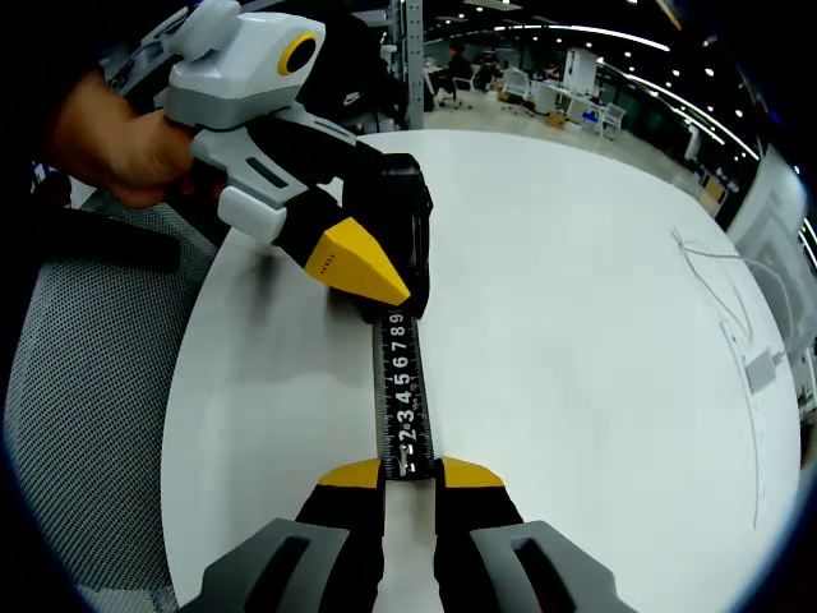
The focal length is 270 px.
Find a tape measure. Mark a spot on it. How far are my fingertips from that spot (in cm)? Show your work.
Where the fingertips would meet: pixel (419, 447), depth ≈ 12.5 cm
Tape measure: pixel (404, 441), depth ≈ 11.0 cm
Forward = object depth - fingertip depth = 11.0 - 12.5 = -1.5 cm
Right of the fingertips ≈ -0.7 cm
Down from the fingertips ≈ -1.1 cm
Distance = √(forward² + right² + down²) = √((-1.5)² + (-0.7)² + (-1.1)²) = 2.0 cm
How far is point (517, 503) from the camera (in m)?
0.11
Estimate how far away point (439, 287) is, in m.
0.18
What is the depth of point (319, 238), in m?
0.11
